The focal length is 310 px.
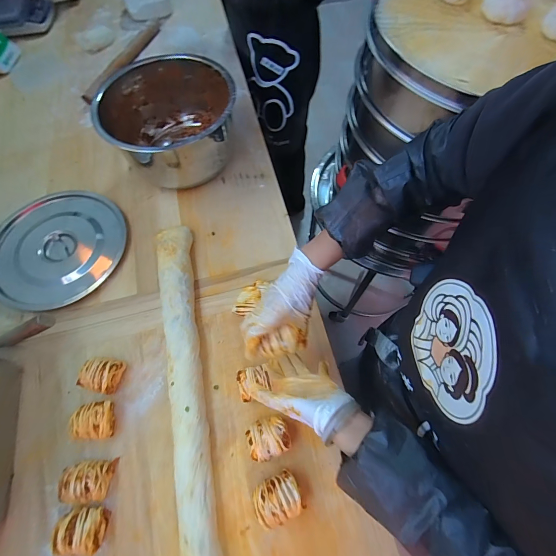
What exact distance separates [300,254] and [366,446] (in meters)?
0.24

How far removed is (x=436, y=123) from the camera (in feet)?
1.19

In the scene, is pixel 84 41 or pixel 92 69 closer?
pixel 92 69

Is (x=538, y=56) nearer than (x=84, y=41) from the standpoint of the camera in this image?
Yes

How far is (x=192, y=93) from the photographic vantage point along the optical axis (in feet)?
2.58

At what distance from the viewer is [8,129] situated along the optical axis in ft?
2.94

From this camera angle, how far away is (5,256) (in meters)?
0.65

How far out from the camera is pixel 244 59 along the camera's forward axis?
978 mm

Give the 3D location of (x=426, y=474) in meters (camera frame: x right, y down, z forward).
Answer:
(0.146, 0.194, 0.304)

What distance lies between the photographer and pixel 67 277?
26.25 inches

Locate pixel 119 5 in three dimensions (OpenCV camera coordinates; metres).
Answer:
(-0.684, -1.180, 1.334)

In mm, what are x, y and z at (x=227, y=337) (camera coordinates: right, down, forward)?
(-97, 113, 588)

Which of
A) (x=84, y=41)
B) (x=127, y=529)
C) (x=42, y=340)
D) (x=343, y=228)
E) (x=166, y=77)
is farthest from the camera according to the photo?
(x=84, y=41)

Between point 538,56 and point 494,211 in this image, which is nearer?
point 494,211

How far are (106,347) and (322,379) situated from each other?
1.365 ft

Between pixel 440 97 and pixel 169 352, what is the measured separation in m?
0.59

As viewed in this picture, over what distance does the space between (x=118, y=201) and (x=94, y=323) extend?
0.30m

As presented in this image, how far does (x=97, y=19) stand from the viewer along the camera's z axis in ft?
3.74

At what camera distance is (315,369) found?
582mm

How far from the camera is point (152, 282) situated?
2.090 ft

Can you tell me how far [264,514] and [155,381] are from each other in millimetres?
277

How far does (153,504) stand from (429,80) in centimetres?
77.5

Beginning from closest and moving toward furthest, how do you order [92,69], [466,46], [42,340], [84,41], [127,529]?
[127,529] → [466,46] → [42,340] → [92,69] → [84,41]
